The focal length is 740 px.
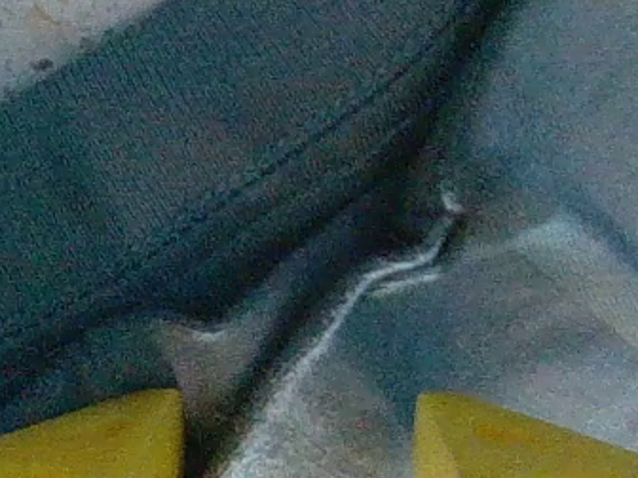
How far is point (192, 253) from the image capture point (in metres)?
0.090

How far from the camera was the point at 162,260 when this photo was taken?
0.088 m

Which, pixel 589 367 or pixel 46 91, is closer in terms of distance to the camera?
pixel 46 91

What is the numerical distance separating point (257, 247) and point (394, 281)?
18 millimetres

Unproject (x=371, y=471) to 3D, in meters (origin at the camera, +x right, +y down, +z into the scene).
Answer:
(0.007, 0.031, 0.104)

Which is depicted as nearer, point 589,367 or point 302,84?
point 302,84

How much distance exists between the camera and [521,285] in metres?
0.103

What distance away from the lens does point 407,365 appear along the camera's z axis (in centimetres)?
10.1

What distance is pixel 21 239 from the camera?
8.4 cm

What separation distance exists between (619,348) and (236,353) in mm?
60

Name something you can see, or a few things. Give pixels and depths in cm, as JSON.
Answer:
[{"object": "t-shirt", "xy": [308, 463], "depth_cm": 9.9}]

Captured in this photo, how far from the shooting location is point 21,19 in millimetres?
77

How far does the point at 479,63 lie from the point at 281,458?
5.6cm

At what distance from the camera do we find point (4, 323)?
0.278 ft

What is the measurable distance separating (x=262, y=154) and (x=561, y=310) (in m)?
0.049

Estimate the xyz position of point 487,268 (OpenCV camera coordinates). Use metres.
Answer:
(0.022, 0.004, 0.100)

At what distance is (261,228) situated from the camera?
0.300 ft
